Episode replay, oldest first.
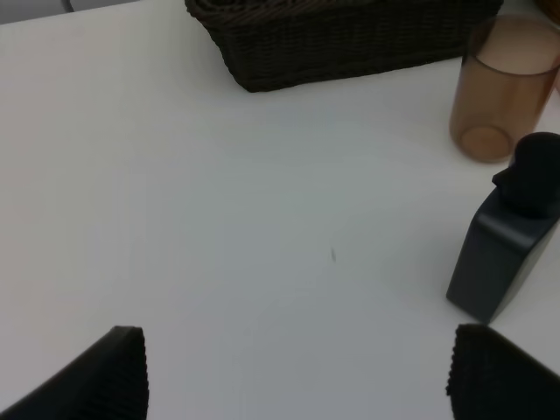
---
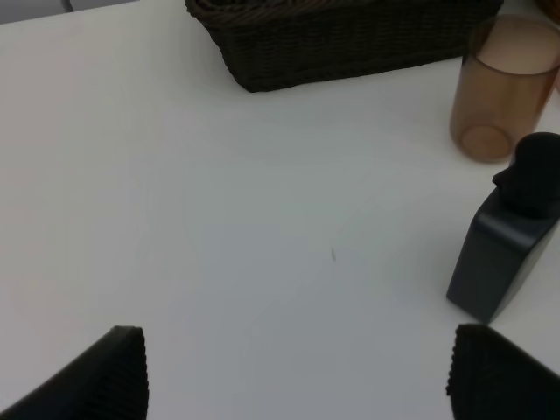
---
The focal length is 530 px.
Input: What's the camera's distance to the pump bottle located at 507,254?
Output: ~28.4 centimeters
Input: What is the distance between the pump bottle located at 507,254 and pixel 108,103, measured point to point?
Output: ~36.7 centimeters
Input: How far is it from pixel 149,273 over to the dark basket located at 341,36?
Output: ~25.3 centimeters
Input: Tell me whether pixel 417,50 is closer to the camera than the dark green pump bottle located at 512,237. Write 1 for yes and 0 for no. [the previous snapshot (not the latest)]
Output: 0
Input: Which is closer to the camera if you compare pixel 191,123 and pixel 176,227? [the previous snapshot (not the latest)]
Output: Pixel 176,227
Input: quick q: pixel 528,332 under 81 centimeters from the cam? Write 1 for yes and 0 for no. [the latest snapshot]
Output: 1
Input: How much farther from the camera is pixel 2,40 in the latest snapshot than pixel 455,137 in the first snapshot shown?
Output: 11.2 centimeters
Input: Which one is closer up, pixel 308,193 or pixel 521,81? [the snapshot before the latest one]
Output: Pixel 521,81
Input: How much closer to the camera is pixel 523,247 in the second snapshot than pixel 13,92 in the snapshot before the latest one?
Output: 22.4 centimeters
